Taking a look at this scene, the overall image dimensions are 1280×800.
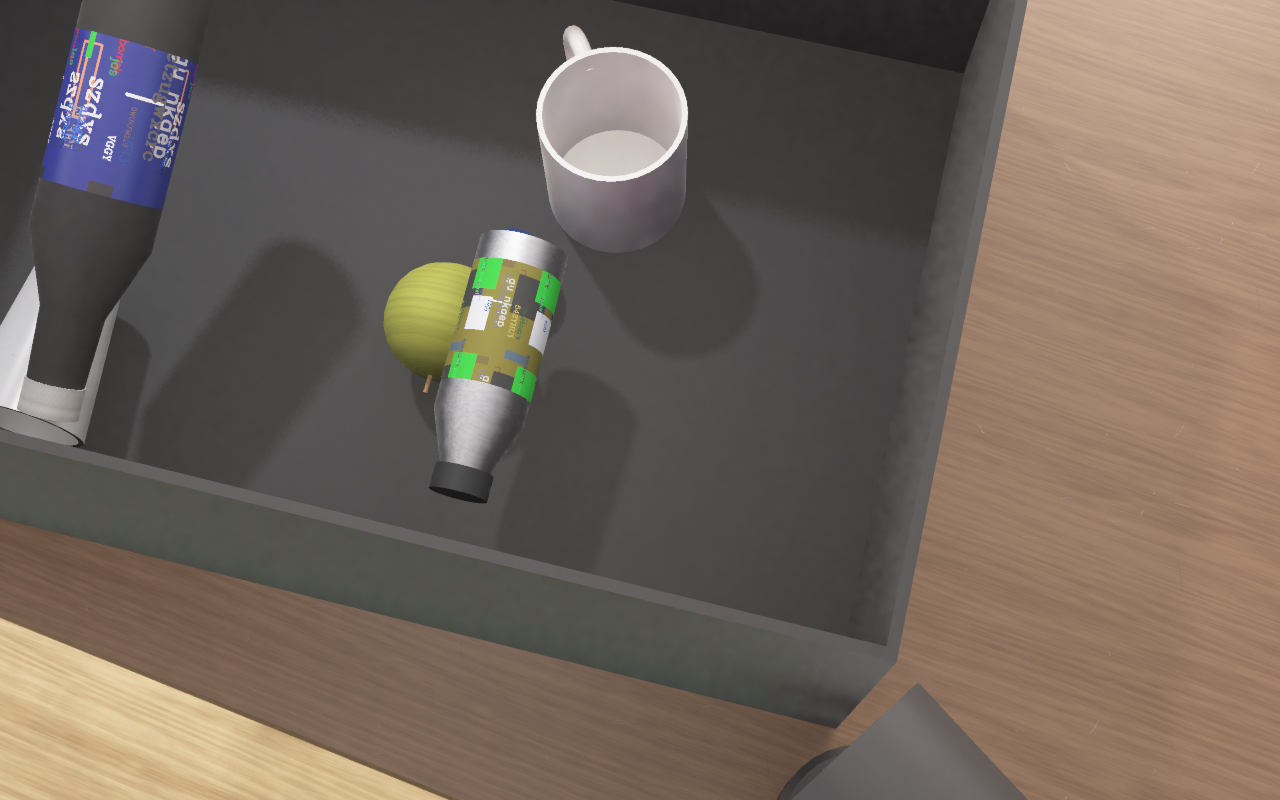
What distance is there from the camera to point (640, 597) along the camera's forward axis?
1.928 feet

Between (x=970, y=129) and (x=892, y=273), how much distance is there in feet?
0.414

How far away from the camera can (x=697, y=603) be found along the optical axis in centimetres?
58.7

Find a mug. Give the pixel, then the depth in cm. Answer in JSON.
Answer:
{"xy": [613, 136], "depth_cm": 89.1}

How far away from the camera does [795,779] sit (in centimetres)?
74.7

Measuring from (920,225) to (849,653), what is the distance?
1.180 feet

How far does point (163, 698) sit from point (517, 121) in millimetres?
1068

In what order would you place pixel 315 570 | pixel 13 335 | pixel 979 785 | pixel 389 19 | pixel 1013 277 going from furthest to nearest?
pixel 389 19
pixel 1013 277
pixel 13 335
pixel 315 570
pixel 979 785

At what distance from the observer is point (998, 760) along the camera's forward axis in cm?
78.0

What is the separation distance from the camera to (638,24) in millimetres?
920

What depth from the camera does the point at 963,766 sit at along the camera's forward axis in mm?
393

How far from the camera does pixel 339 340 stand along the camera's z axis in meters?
0.857

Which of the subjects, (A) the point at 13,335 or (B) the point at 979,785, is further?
(A) the point at 13,335

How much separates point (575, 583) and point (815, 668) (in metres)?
0.115

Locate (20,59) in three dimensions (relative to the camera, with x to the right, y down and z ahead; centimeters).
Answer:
(-37.6, -20.6, 92.0)

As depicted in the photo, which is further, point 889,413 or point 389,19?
point 389,19

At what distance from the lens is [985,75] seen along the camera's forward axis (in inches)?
29.22

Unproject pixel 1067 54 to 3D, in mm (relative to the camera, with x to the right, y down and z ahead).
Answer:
(257, -208, 912)
